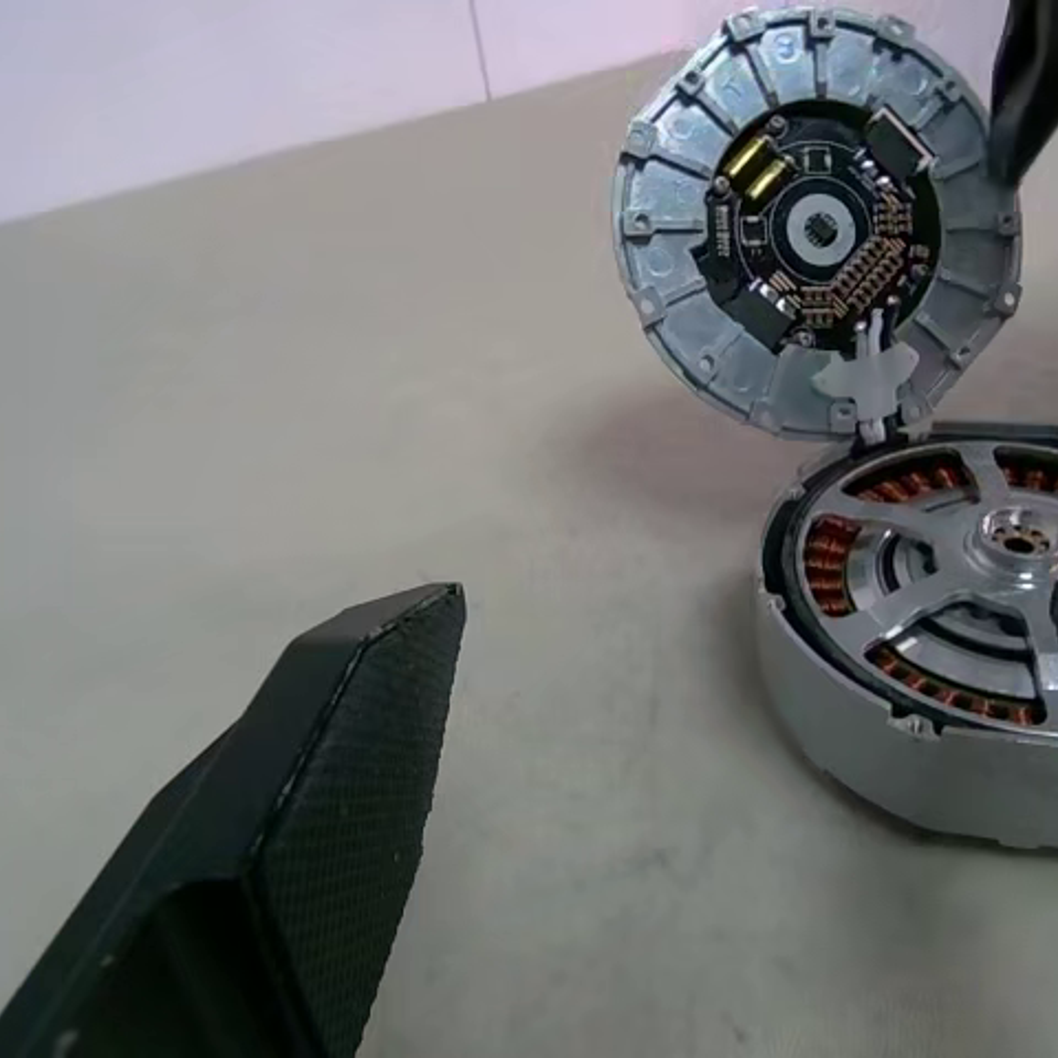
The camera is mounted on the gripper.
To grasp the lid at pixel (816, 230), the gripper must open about 0.084 m.
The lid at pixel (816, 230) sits 0.180 m from the camera.
